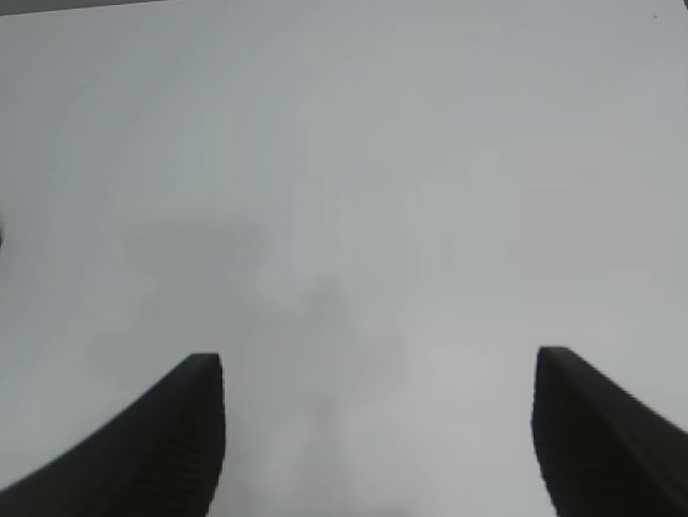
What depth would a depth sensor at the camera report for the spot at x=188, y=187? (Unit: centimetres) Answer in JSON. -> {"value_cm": 47.6}
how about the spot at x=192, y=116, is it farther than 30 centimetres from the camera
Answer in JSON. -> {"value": true}
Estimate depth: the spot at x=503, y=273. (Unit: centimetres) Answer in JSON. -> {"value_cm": 41.7}
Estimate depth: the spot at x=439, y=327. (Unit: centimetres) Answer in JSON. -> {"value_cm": 40.2}
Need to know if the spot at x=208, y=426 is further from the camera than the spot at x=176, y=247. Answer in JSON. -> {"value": false}
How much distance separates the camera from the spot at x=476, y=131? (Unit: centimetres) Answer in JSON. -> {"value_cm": 48.3}
